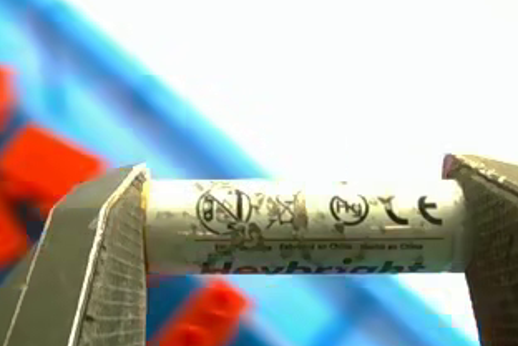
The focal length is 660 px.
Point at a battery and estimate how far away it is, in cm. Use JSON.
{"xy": [298, 228], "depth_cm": 9.4}
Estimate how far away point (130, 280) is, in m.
0.09
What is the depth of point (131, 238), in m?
0.09
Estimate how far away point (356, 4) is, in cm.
28.9
